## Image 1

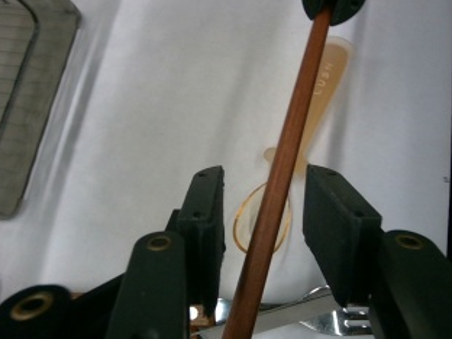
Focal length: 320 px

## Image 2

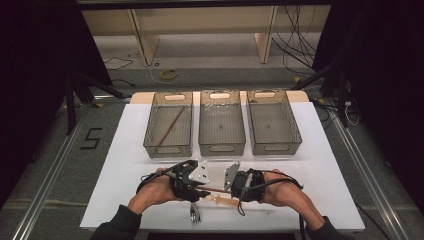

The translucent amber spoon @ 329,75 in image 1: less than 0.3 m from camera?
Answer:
Yes.
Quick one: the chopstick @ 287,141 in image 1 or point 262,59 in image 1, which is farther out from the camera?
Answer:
Point 262,59 in image 1.
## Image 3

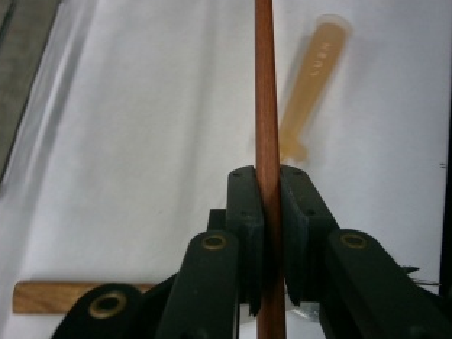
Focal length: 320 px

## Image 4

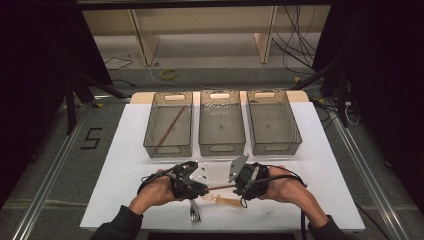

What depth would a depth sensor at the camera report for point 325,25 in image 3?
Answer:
0.17 m.
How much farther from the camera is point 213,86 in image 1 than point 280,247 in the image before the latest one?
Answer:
0.11 m.
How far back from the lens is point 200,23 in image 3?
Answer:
0.19 m.
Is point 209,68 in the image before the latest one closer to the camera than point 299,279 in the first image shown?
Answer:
No.
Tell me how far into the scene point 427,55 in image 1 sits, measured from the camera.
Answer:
0.18 m.
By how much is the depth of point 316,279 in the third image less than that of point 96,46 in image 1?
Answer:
0.14 m.
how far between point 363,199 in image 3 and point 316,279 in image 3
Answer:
0.10 m.
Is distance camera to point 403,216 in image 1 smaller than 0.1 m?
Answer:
No.
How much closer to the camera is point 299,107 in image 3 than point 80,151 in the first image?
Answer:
0.04 m.
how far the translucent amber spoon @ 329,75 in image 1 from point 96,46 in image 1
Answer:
0.16 m.
